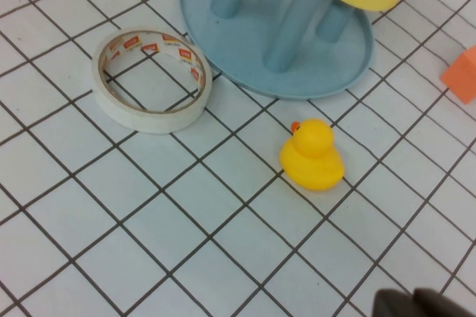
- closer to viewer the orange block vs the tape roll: the tape roll
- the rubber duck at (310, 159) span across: 40 millimeters
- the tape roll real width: 89 millimeters
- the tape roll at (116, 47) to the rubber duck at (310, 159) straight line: 173 millimeters
